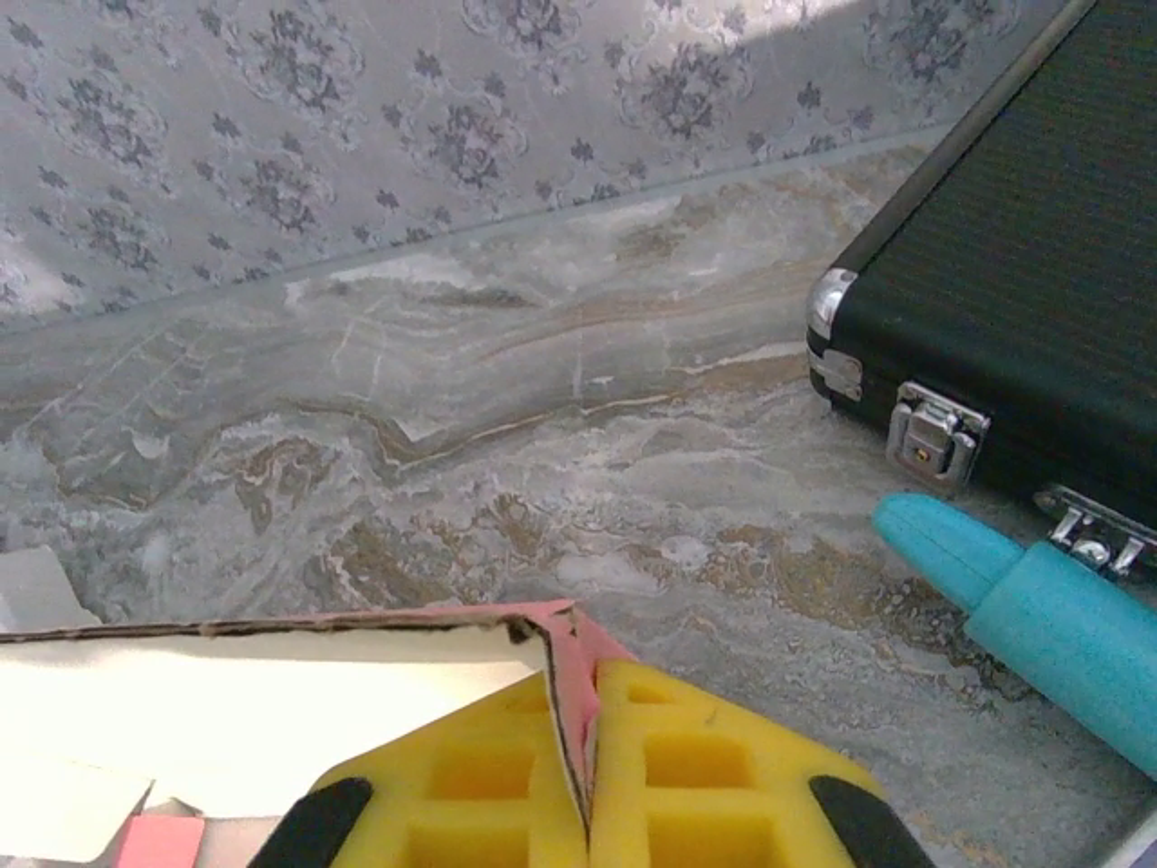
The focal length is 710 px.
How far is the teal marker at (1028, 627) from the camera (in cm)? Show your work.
Real size ≈ 3.1 cm
Endpoints: (1002, 662), (1078, 563)
Apparent size = sqrt((1078 - 1002)^2 + (662 - 563)^2) = 125 px
Depth = focal length * real size / apparent size = 710 * 3.1 / 125 = 17.6 cm
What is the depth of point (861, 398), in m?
0.234
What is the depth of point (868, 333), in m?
0.209
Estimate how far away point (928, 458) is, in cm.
21.7
